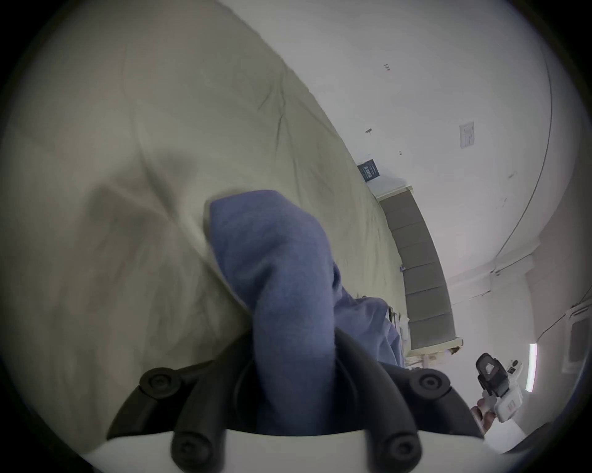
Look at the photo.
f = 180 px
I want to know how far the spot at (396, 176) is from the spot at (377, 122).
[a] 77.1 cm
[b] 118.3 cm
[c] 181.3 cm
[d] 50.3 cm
[d]
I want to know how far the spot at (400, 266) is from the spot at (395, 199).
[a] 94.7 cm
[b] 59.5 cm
[b]
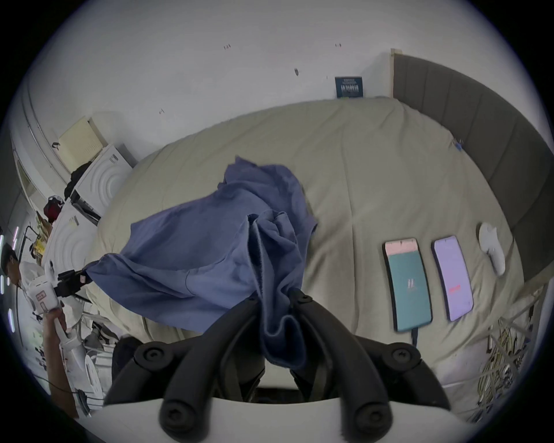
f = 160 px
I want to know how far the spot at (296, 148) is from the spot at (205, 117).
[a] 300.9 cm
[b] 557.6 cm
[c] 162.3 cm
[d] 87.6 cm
[d]
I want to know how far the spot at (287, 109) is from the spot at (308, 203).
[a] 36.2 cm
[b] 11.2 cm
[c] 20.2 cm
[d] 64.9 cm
[d]
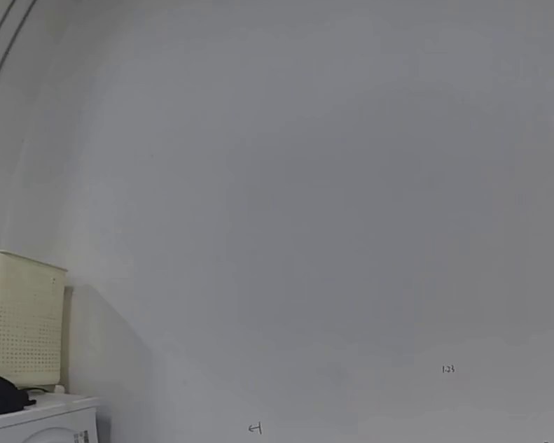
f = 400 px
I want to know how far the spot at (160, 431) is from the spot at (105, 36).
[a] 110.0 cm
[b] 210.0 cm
[b]
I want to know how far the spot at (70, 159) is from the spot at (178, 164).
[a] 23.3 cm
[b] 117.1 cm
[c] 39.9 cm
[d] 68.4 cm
[d]
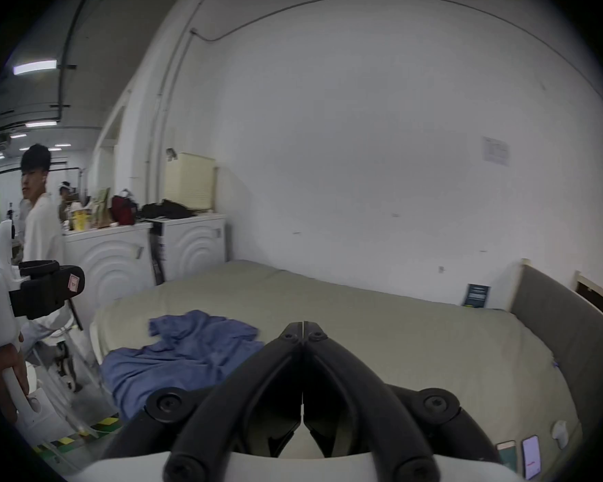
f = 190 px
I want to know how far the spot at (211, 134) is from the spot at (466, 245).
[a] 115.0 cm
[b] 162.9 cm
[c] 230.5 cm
[c]
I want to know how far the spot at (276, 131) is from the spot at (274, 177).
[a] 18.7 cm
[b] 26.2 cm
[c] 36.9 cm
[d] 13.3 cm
[c]
